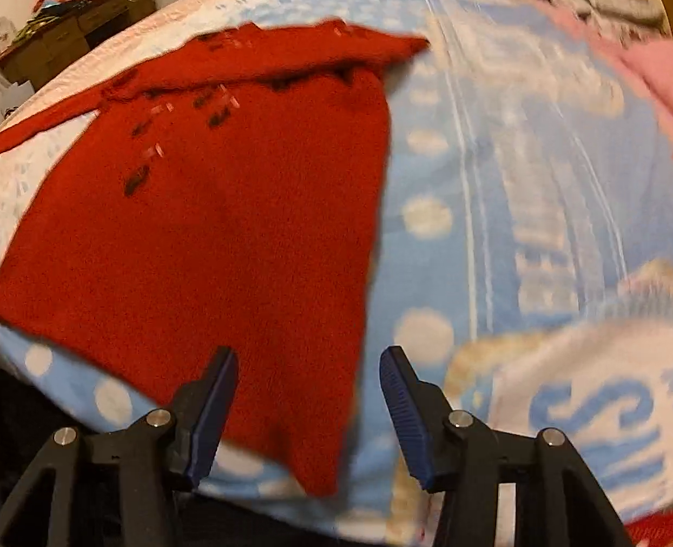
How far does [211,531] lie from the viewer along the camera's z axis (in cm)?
15.2

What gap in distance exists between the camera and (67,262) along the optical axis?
0.19 meters

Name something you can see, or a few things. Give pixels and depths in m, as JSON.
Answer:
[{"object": "sweater", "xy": [206, 231], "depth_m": 0.193}]

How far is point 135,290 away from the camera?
180mm

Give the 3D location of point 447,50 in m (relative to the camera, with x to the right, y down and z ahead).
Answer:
(0.151, -0.285, 0.341)

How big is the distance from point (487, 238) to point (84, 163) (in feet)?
1.18

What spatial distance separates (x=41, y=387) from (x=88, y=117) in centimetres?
36.7

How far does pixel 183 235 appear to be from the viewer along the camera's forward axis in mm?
193

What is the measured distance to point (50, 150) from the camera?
11.72 inches

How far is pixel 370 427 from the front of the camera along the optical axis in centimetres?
15.1

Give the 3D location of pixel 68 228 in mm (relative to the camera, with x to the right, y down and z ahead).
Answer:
(-220, -37, 208)

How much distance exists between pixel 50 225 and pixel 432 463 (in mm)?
324

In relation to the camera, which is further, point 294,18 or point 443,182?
point 294,18

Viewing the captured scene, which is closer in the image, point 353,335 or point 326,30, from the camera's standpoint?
point 353,335

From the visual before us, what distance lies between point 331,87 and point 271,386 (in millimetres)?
240

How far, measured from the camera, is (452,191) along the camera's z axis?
0.20 m

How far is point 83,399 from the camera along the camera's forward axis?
0.17 metres
